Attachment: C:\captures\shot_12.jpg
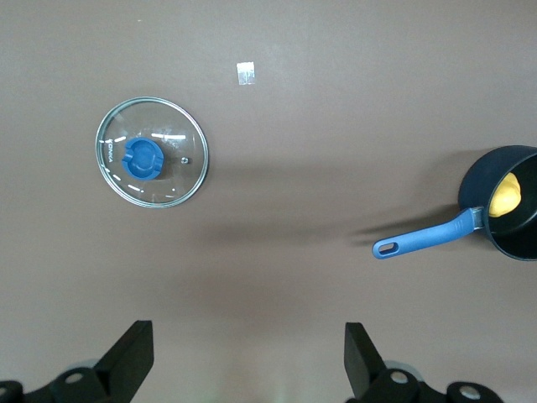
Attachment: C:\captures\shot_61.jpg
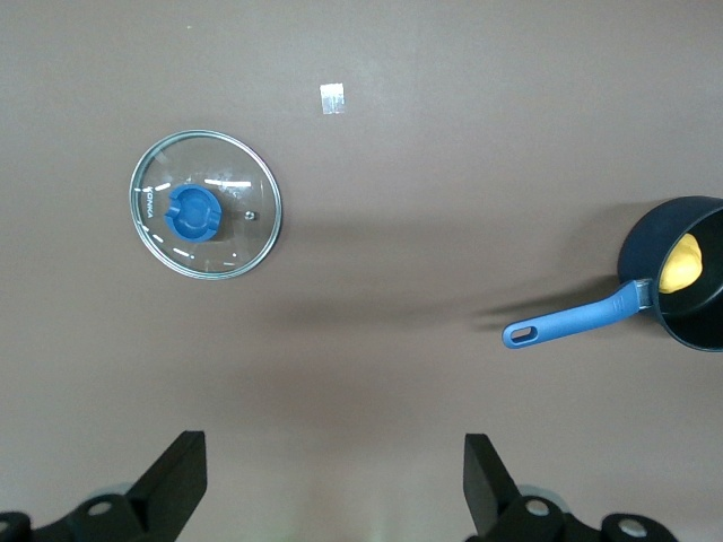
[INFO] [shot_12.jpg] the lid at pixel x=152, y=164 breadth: 171 mm
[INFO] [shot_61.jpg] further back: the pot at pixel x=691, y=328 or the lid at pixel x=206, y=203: The pot
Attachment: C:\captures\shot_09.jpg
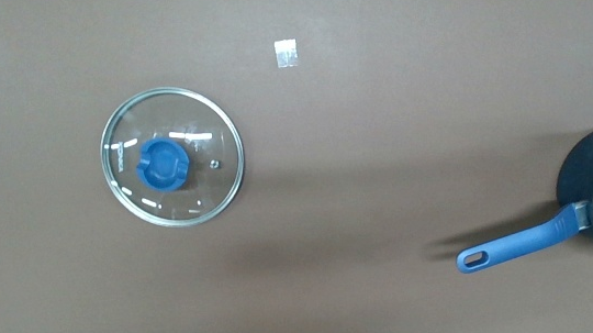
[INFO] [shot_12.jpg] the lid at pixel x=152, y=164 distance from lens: 459 mm
